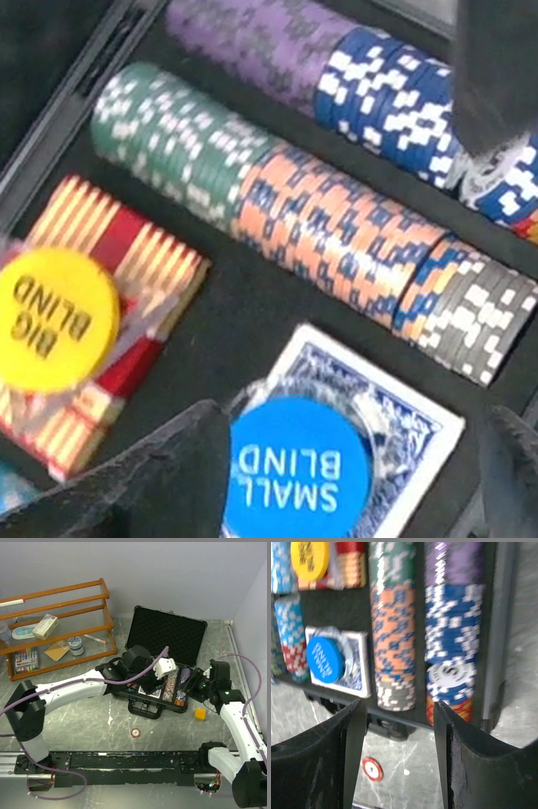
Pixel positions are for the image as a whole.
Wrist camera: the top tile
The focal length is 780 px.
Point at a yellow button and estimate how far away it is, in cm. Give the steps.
Pixel: (47, 317)
Opposite edges: (14, 390), (84, 252)
Apparent size = sqrt((84 - 14)**2 + (390 - 252)**2) = 155 px
True size ~ 5.1 cm
Distance = focal length * true size / apparent size = 780 * 5.1 / 155 = 25.7 cm
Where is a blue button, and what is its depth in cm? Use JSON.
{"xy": [299, 461], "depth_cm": 24.2}
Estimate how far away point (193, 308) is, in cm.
27.7
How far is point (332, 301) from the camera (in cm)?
27.0
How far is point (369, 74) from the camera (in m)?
0.265
